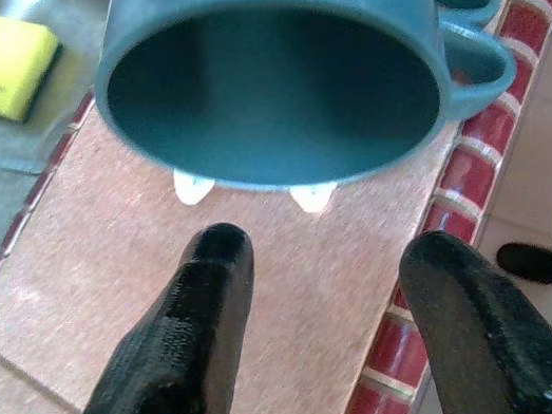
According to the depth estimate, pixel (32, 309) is 6.4 in from the camera.
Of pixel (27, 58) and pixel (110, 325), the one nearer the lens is pixel (110, 325).
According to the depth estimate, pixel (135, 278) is 6.1 in from the camera.
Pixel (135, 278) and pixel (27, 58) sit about 14.0 in from each other.
